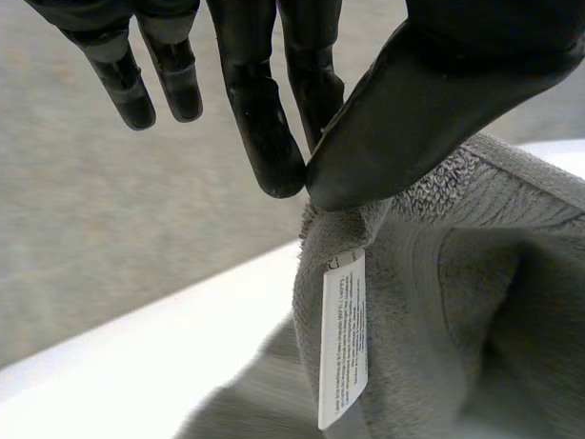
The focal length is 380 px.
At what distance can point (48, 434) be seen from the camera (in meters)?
0.409

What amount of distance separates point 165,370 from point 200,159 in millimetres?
363

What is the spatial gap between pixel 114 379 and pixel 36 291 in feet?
0.814

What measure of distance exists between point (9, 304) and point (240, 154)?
45.3cm

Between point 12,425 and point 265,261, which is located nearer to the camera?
point 12,425

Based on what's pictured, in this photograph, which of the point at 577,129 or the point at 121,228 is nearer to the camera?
the point at 121,228

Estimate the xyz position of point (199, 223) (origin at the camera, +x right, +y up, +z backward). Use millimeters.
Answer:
(-170, -7, -687)

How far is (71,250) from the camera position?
0.621 metres

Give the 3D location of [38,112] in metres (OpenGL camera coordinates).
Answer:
(-0.393, 0.165, -0.582)

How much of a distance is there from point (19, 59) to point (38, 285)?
352 millimetres

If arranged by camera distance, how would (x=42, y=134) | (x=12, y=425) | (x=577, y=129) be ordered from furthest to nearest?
1. (x=577, y=129)
2. (x=42, y=134)
3. (x=12, y=425)

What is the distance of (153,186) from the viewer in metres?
0.652

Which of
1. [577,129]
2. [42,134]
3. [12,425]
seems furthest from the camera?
[577,129]

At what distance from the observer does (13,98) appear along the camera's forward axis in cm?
57.0

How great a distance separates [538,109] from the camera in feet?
3.001

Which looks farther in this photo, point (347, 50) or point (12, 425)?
point (347, 50)

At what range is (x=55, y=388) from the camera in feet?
1.629

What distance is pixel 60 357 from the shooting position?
580mm

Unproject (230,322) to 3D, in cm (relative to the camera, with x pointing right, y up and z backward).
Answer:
(-9.0, -14.8, -53.7)

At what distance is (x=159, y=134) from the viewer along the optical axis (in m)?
0.645

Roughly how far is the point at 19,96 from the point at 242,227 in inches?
15.93

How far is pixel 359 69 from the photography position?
0.756 m

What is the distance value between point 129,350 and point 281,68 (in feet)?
1.785
